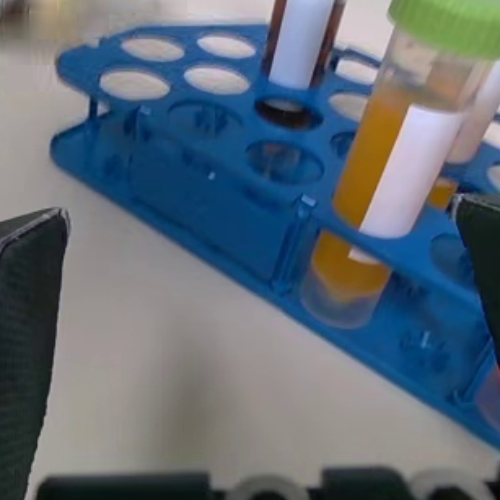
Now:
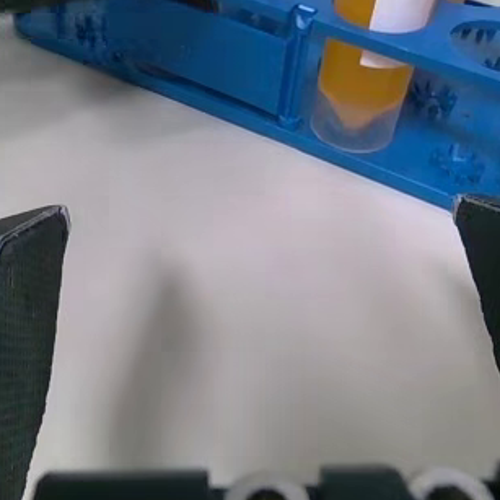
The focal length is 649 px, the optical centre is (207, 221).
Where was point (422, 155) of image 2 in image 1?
[394, 337]
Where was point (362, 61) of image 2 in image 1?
[350, 254]
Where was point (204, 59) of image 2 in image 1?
[214, 221]
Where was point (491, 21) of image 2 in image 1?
hidden
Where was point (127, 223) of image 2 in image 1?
[122, 364]
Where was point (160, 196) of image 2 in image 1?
[155, 341]
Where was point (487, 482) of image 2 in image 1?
on the gripper
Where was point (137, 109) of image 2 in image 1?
[148, 250]
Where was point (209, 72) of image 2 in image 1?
[216, 233]
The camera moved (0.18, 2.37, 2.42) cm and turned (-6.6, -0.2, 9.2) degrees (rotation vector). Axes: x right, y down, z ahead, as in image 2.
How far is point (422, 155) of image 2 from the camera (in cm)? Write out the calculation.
Match in image 1: (394, 337)
Lens distortion: small
Corrected for the turn = (394, 337) rotated by (6.6, 0.2, -9.2) degrees = (404, 230)
Disparity in y = 230 - 155 = 75 px
Pixels from centre = 230 - 221 = 9 px
Depth = (focal length * move down - pixels from centre * move ahead) / disparity = (649 * 2.37 - 9 * 2.42) / 75 = (1538.13 - 21.78) / 75 = 1516.35 / 75 = 20.2 cm
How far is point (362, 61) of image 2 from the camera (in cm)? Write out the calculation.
Match in image 1: (350, 254)
Lens distortion: small
Corrected for the turn = (350, 254) rotated by (6.6, 0.2, -9.2) degrees = (350, 156)
Disparity in y = 156 - 61 = 95 px
Pixels from centre = 156 - 221 = -65 px
Depth = (focal length * move down - pixels from centre * move ahead) / disparity = (649 * 2.37 - (-65) * 2.42) / 95 = (1538.13 - (-157.3)) / 95 = 1695.43 / 95 = 17.8 cm
